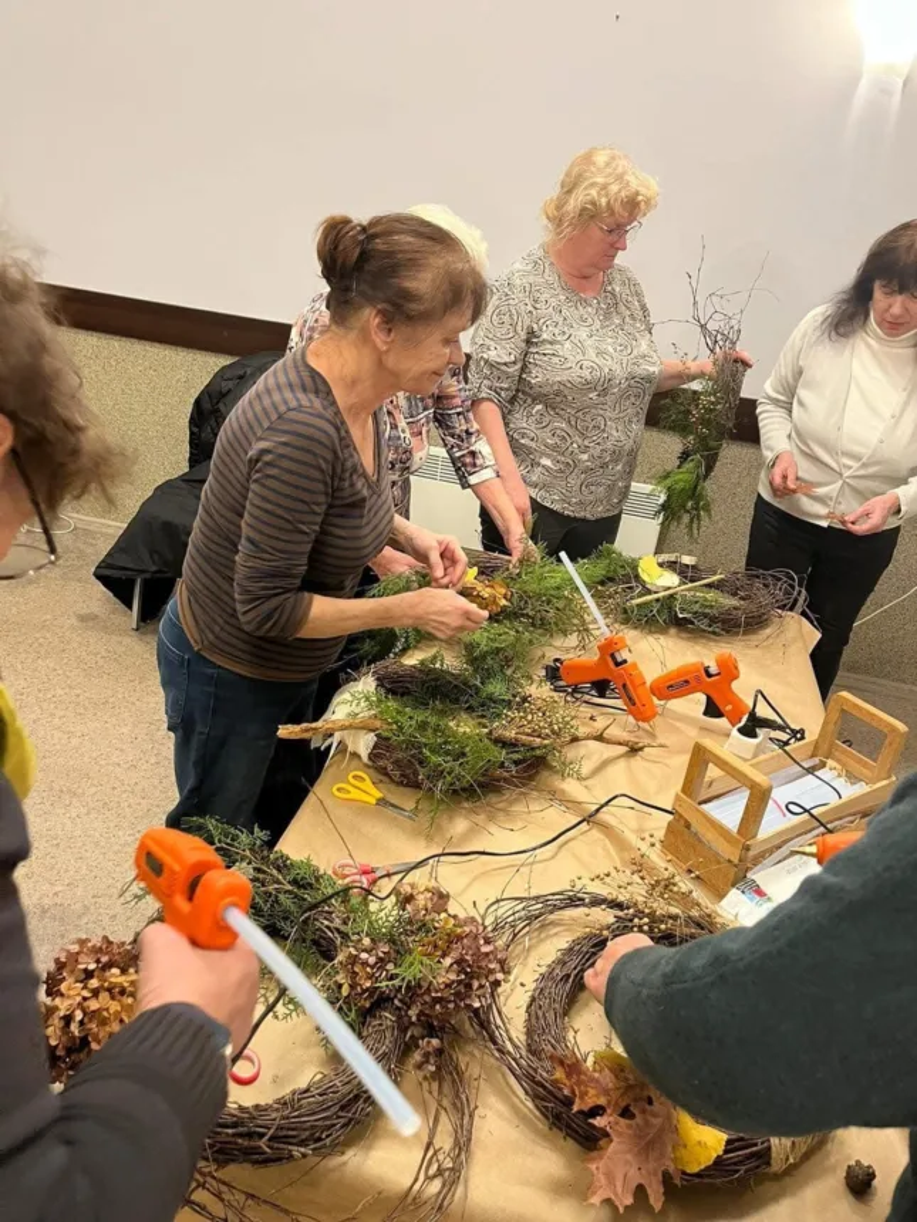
From this photo, how wide is the grapevine wreath located at (609, 1076) (centimeters)? No need to be exact. Write numbers in words.

Thirty-five centimetres

What depth would a depth sensor at the camera report for the orange hot glue gun located at (191, 885) (centimeters)? No need to be exact. Write numbers in words.

One hundred twelve centimetres

How far away from the viewer does the grapevine wreath located at (609, 1076) sit (centimeters)? No need to be exact. Write numbers in words.

One hundred thirty centimetres

